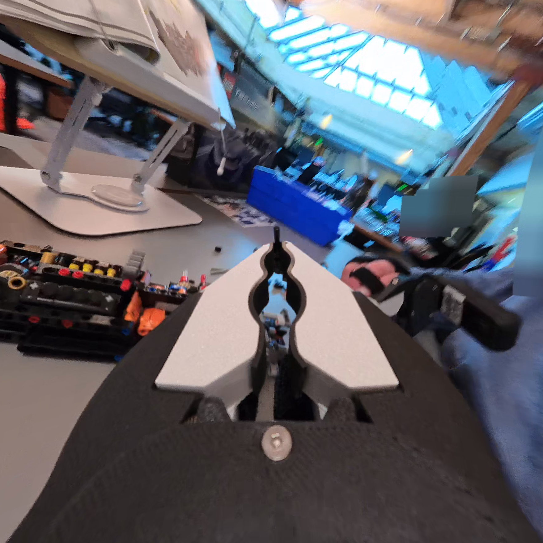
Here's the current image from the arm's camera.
Please report the distance between the lens and the spot at (431, 103).
4849 millimeters.
is the spot at (337, 330) further away than 41 millimeters from cam
Yes.
Is the distance from the camera to the spot at (203, 64) smaller than the distance from the camera to the spot at (472, 408)?
No.
Camera distance of the spot at (385, 310)?
275 millimeters.
